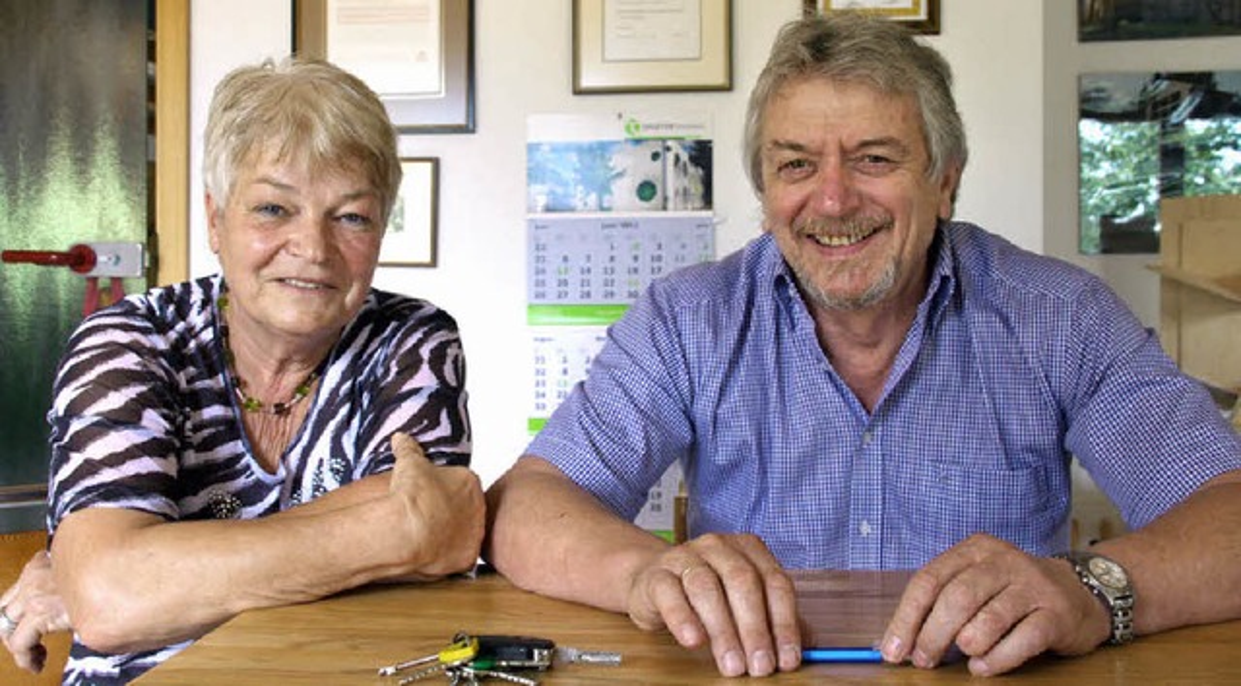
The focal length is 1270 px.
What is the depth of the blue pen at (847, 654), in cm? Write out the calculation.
Edges: (801, 655), (882, 655)
True size across the line of sight ≈ 6.2 cm
Size in pixels = 882 − 801 = 81 px
Distance from the camera = focal length × true size / size in pixels = 1270 × 6.2 / 81 = 97.2 cm
